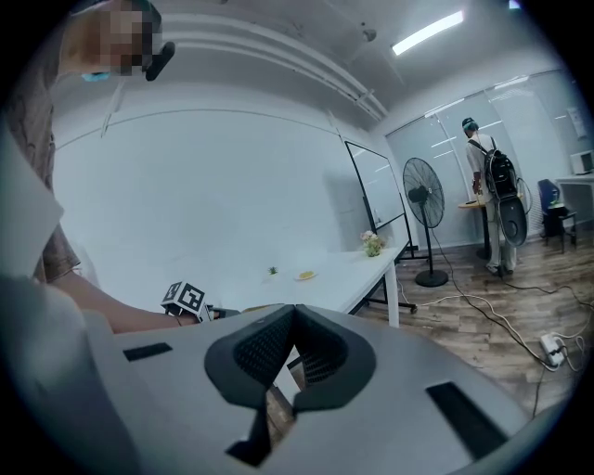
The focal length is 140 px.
Check: point column 264, row 299 nearer than 40 centimeters to camera? (Y/N) N
i need the depth for point column 263, row 198
Measure in cm. Reply in plain English. Measured from the camera, point column 263, row 198 is 100.0 centimeters away.
What depth would a depth sensor at the camera report for point column 250, row 238? Measure in cm. Reply in plain English. Relative to the camera, point column 250, row 238 sits at a depth of 90.7 centimeters.
From the camera's point of view, is point column 319, row 177 more than 270 centimeters away? (Y/N) N
How far back from the lens is point column 333, row 276? Measure in cm. Reply in plain English. Point column 333, row 276 lies at roughly 69.0 centimeters from the camera.
